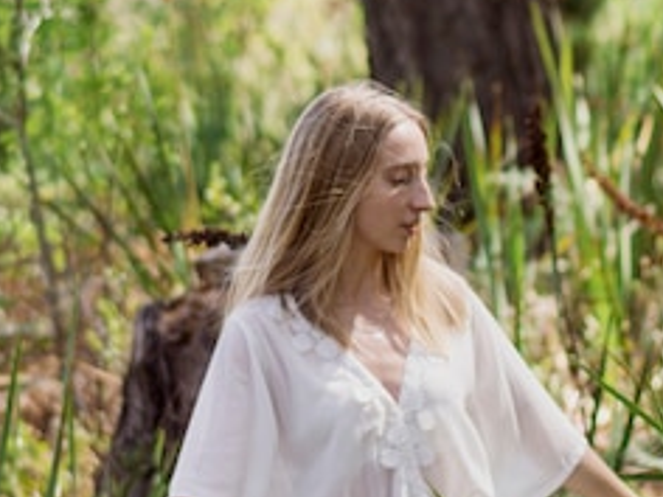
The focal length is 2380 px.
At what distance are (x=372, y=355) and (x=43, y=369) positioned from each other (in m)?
3.62

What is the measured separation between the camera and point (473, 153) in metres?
5.74

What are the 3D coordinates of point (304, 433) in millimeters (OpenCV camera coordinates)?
(-35, 246, 3158)

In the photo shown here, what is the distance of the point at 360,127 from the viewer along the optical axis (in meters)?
3.18

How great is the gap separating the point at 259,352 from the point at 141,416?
239 centimetres

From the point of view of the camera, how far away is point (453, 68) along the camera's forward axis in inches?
288

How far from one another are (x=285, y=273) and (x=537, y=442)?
1.42ft

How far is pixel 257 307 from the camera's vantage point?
3.19 metres

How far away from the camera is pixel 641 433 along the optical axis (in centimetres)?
521

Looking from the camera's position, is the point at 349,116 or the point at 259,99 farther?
the point at 259,99

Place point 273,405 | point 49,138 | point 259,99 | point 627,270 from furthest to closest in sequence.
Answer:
point 259,99 → point 49,138 → point 627,270 → point 273,405

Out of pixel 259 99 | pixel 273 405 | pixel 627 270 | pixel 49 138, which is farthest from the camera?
pixel 259 99

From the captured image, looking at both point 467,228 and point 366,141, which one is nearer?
point 366,141

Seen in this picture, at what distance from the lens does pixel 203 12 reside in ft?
31.3

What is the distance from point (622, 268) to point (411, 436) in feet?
7.91

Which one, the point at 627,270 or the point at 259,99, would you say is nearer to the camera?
the point at 627,270

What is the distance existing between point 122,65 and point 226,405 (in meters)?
3.96

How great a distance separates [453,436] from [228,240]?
0.96m

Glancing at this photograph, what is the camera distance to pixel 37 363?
6.74m

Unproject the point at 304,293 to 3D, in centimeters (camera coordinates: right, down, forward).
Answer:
(-4, 6, 321)

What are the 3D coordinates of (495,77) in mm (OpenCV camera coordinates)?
(503, -525, 7325)

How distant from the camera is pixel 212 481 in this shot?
3.07m

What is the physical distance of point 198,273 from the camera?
5.67 m
